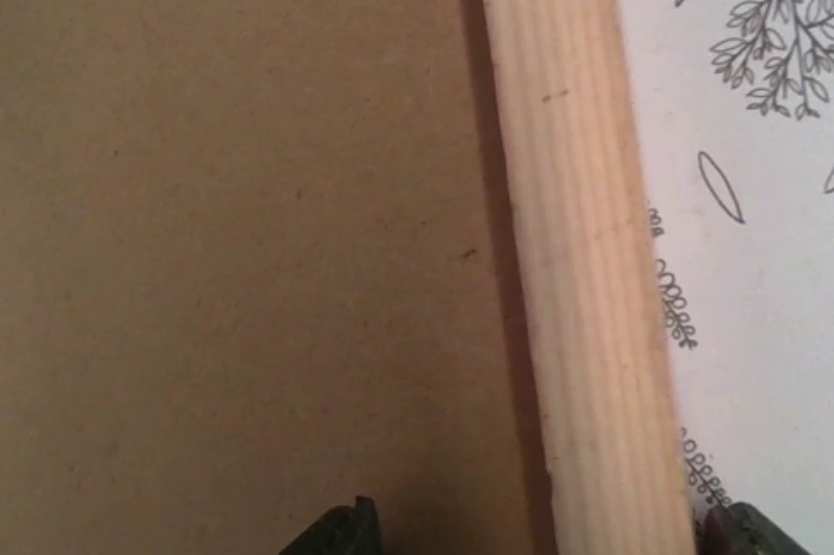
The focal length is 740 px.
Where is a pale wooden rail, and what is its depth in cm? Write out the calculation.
Position in the image: (578, 214)
Edges: (523, 290), (655, 272)
Size in the image = √((655 - 523)² + (290 - 272)²) = 133 px
Physical size ≈ 1.6 cm
Distance from the camera = focal length · physical size / size in the image = 740 · 1.6 / 133 = 8.9 cm
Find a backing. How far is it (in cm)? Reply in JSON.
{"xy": [142, 214], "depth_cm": 11.1}
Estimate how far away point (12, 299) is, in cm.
11.6
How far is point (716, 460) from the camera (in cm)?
10.0
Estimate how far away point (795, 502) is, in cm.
9.8
